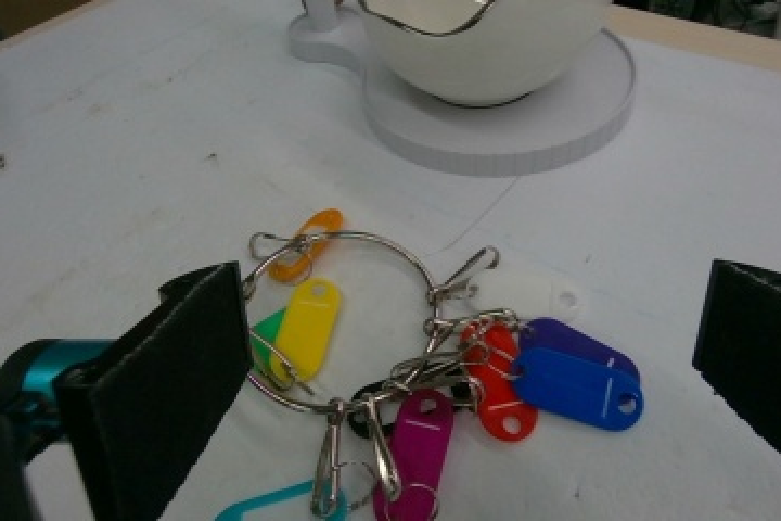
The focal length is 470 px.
Does hugging the right side of the frame give less or more clearance from the blue tag near x=569, y=385 than hugging the left side?
1) more 2) less
Answer:
2
For someone standing across from the camera and looking straight back at it, is the blue tag near x=569, y=385 to the right or left of the yellow tag near x=304, y=335?
1) left 2) right
Answer:
1
